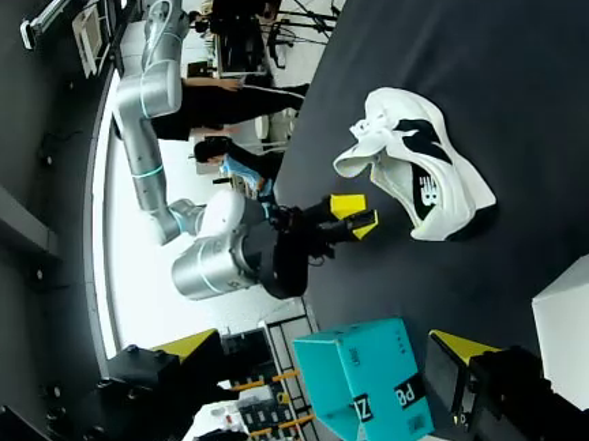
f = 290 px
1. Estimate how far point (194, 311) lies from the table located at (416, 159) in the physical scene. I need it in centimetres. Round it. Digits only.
324
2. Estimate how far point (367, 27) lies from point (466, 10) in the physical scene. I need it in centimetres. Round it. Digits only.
26
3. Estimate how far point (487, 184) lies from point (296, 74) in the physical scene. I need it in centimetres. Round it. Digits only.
299
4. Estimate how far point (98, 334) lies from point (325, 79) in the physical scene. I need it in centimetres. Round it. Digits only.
320
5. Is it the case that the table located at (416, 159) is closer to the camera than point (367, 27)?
yes
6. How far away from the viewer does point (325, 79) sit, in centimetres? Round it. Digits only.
70
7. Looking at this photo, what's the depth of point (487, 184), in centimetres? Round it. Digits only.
31
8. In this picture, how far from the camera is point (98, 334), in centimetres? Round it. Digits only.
240
